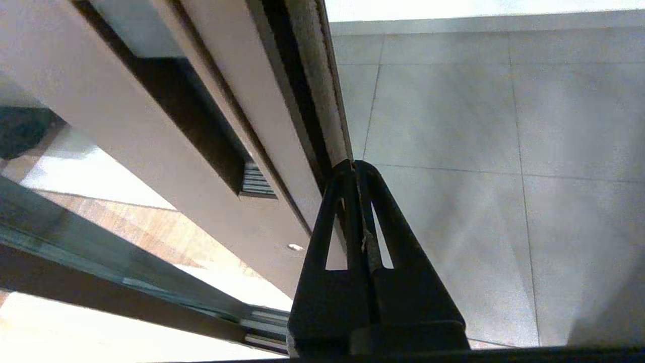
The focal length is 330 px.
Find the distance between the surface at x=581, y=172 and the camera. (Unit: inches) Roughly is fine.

49 in.

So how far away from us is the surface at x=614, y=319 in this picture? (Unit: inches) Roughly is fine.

40 in.

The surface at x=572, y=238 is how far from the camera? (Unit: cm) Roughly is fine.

115 cm.

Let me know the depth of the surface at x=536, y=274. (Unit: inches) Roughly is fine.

44 in.

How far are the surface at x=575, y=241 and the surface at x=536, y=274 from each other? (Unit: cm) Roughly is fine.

19 cm.

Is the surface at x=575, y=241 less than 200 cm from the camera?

Yes.

